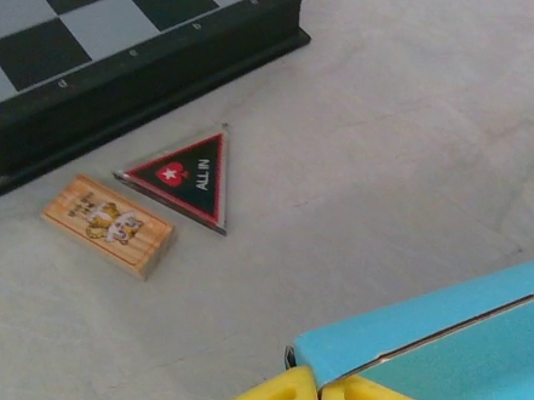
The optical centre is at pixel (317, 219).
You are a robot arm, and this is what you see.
Relative to the camera, what is the 3D location of the wooden tile? Give three values in centimeters along the axes x right, y down, z forward. -> -10.3, 0.3, 23.3
